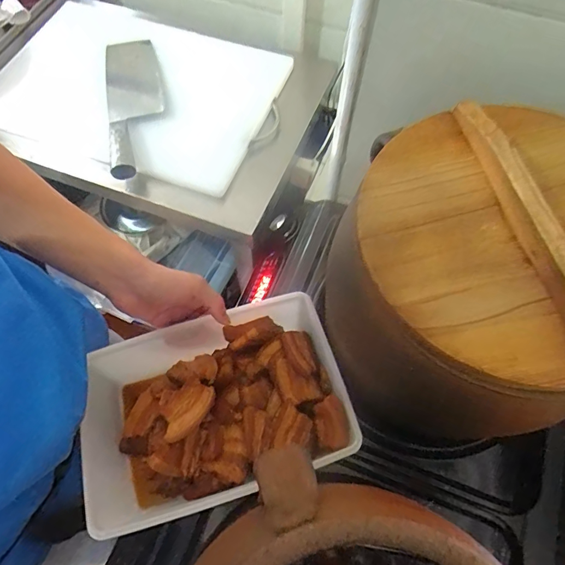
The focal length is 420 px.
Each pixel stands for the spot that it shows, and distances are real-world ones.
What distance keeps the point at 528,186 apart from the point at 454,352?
0.419ft

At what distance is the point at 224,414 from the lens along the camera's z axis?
0.457 m

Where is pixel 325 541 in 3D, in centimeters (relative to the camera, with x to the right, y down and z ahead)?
(2.4, 14.5, 23.6)

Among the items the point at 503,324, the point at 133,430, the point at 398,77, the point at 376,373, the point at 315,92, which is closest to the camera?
the point at 503,324

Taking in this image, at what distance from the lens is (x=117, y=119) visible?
695 millimetres

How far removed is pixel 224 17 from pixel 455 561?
1.037 m

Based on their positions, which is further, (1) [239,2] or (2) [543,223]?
(1) [239,2]

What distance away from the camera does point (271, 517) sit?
0.848ft

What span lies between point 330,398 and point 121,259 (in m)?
0.247

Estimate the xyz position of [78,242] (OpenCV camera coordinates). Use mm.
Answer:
(-194, -38, 399)

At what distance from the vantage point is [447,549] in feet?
0.771

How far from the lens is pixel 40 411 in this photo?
12.70 inches

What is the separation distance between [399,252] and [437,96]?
1.100 feet

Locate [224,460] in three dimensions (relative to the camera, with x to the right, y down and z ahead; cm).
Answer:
(-6.0, 18.3, 43.2)

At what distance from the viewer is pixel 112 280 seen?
0.412 m

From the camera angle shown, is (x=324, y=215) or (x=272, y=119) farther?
(x=272, y=119)

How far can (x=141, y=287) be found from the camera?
413mm

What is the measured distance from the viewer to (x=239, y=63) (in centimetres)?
77.5

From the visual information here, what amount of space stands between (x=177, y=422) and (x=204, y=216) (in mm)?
316

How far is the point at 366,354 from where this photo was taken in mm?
376

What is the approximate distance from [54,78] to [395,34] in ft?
2.480

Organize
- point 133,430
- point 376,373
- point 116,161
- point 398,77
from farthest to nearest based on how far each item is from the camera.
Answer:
point 116,161 → point 398,77 → point 133,430 → point 376,373

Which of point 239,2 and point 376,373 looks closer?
point 376,373
